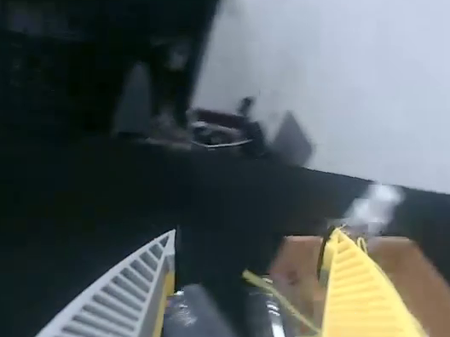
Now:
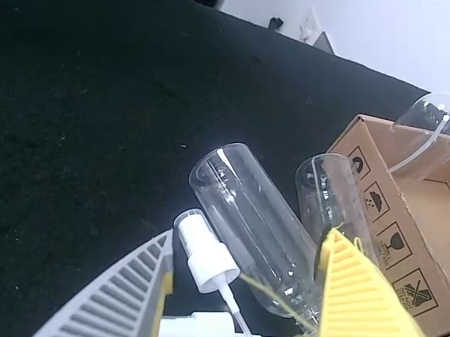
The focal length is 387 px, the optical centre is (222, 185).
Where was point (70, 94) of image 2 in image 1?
[63, 256]
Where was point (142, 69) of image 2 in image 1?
[122, 219]
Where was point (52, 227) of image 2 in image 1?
out of view
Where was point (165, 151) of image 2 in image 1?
hidden
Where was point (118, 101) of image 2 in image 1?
[102, 254]
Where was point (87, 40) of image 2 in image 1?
[77, 202]
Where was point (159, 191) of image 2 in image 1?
hidden
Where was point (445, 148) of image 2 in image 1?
hidden
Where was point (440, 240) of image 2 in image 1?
hidden
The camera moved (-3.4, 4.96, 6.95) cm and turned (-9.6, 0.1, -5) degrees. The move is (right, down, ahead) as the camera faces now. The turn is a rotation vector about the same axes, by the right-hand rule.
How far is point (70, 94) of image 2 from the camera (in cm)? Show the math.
Match in image 1: (63, 256)
Lens distortion: small
With the camera's turn undone = (63, 256) rotated by (9.6, -0.1, 5) degrees = (62, 177)
Shift in y = 177 - 94 = 83 px
Pixels from centre = 177 - 185 = -8 px
Depth = (focal length · move down - pixels from centre · move ahead) / shift = (387 · 4.96 - (-8) · 6.95) / 83 = (1919.52 - (-55.6)) / 83 = 1975.12 / 83 = 23.8 cm
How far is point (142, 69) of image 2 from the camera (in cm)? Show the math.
Match in image 1: (122, 219)
Lens distortion: small
With the camera's turn undone = (122, 219) rotated by (9.6, -0.1, 5) degrees = (121, 145)
Shift in y = 145 - 69 = 76 px
Pixels from centre = 145 - 185 = -40 px
Depth = (focal length · move down - pixels from centre · move ahead) / shift = (387 · 4.96 - (-40) · 6.95) / 76 = (1919.52 - (-278)) / 76 = 2197.52 / 76 = 28.9 cm
